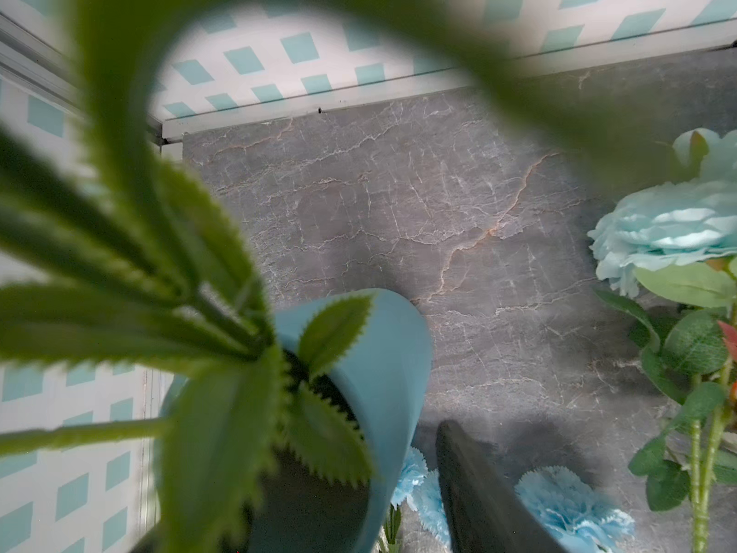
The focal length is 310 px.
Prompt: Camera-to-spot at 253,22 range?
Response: 25.3 cm

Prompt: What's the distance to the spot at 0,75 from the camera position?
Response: 23.9 cm

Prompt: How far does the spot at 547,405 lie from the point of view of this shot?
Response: 26.9 cm

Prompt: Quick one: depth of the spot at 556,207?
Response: 27.7 cm

